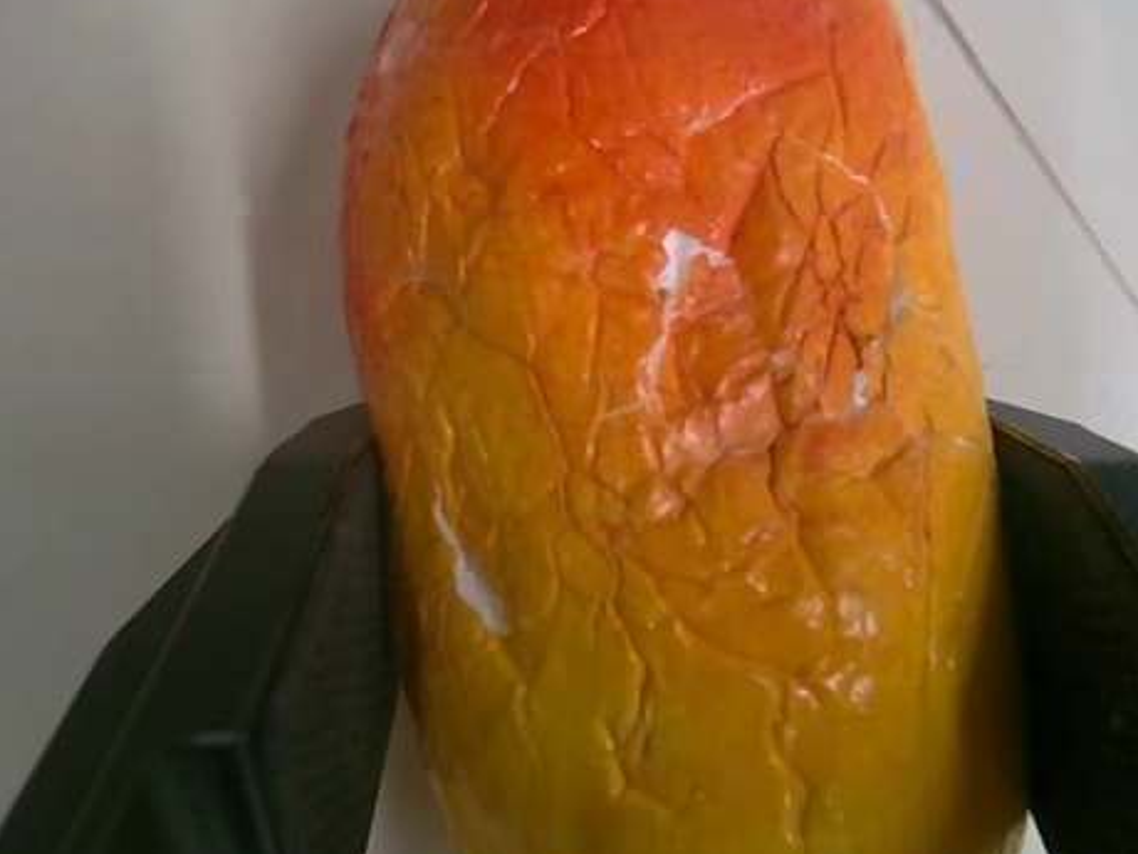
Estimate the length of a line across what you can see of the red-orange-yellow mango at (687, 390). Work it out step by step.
Real span ≈ 4.4 cm
Edges: (379, 445), (971, 340)
Span in the image = √((971 − 379)² + (445 − 340)²) = 601 px
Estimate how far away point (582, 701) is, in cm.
6.3
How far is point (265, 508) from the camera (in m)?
0.070
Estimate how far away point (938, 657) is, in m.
0.068
